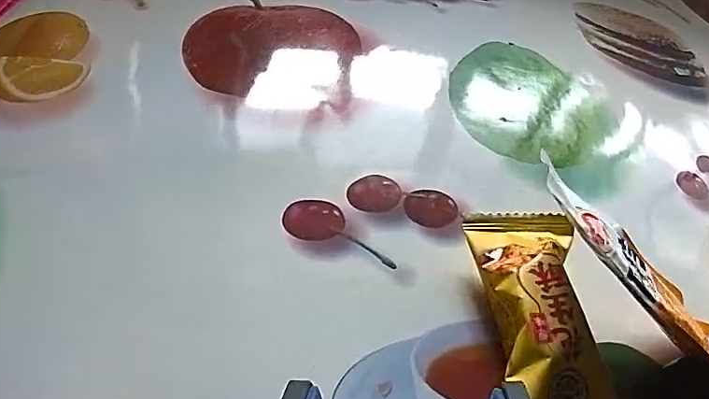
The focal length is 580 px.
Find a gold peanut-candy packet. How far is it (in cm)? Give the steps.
Location: (546, 340)
Opposite edges: (499, 337), (584, 315)
Apparent size = sqrt((584 - 499)^2 + (337 - 315)^2) = 88 px
Physical size: about 2.6 cm
Depth = focal length * physical size / apparent size = 580 * 2.6 / 88 = 17.1 cm
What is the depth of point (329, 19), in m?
0.27
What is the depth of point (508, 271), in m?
0.17
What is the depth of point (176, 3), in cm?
25.7
